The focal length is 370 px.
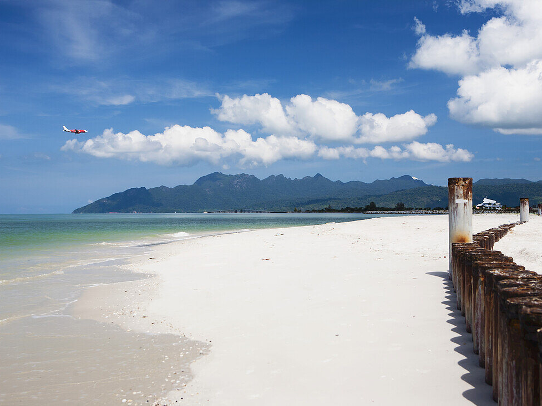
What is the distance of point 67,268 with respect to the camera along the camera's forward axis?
1697cm

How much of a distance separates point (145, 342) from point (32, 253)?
22.0 m

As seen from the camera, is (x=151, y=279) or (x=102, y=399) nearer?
(x=102, y=399)

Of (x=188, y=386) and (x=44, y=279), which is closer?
(x=188, y=386)

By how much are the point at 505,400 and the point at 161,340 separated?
5.35 m

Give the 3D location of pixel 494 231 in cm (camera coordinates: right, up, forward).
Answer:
(987, -128, 1642)

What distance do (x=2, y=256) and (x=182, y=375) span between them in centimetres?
2327

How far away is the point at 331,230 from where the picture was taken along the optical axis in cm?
2975

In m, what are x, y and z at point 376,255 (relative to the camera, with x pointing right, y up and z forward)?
(4.07, -2.03, 14.28)

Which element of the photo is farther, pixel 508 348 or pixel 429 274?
pixel 429 274

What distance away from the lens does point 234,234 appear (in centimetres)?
3625

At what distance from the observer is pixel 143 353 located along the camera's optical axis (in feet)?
20.1

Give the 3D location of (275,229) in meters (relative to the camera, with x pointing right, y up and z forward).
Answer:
(0.57, -3.06, 43.22)

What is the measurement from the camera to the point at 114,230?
179 ft

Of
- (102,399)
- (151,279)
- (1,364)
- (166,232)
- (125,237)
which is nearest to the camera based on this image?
(102,399)

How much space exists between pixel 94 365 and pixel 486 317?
563 cm

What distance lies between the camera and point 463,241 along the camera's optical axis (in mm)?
9825

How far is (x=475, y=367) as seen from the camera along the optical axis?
478 centimetres

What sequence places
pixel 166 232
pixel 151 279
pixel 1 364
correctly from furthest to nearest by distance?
pixel 166 232
pixel 151 279
pixel 1 364

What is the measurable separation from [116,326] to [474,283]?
6.73m

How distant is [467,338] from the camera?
5.76 m

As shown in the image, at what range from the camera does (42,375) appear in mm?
5546

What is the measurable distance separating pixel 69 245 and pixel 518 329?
107ft
